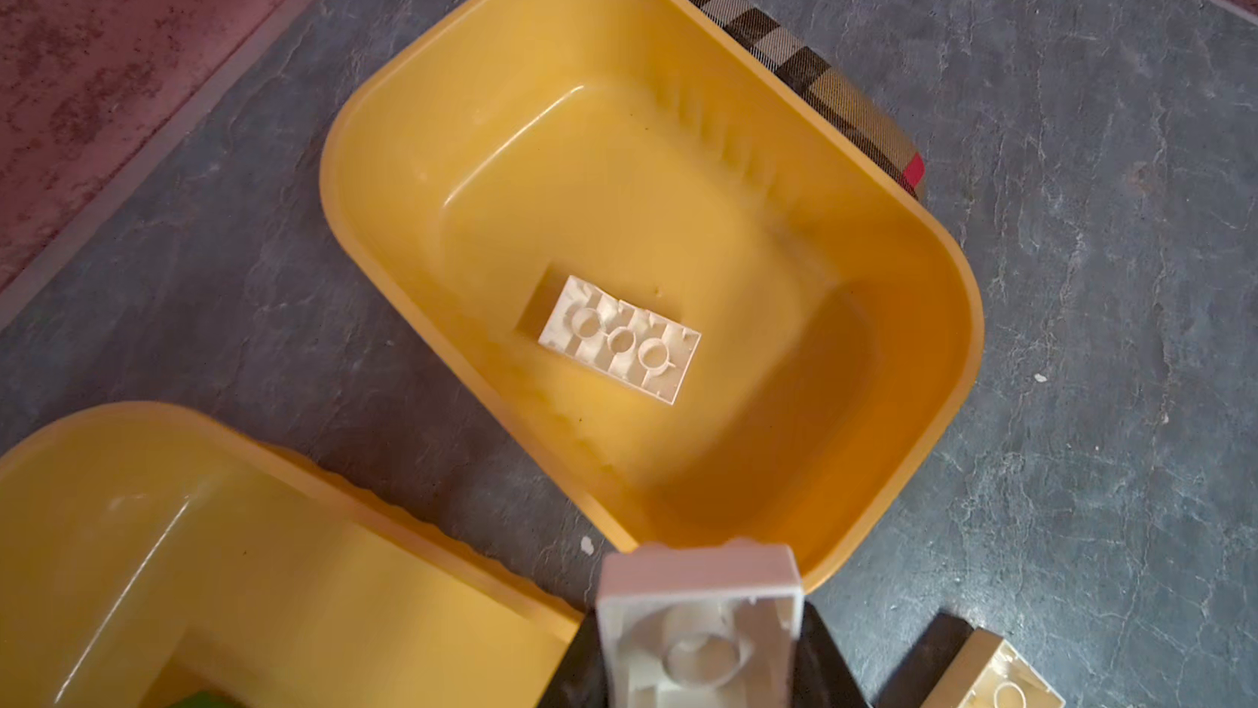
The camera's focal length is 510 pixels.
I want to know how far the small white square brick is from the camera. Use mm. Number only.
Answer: 82
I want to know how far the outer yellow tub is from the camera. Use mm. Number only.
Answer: 199
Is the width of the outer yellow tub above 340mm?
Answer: Nope
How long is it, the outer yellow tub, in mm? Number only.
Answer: 245
